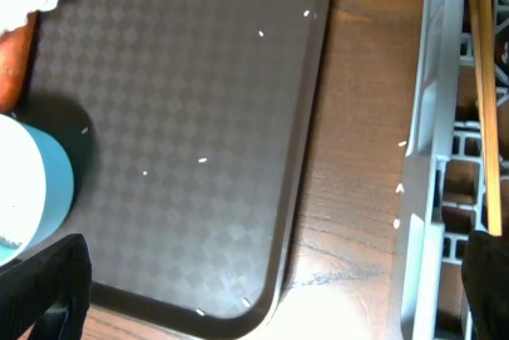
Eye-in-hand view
Which side edge of the image, right or left, would the rack at (443, 83) reach if pushed sideways along the longest route out?
1. right
2. left
Answer: 2
Suppose you stand behind the camera facing the same way. Which shoulder, right or left, is the rack at (443, 83) closer to?
1. left
2. right
Answer: 2
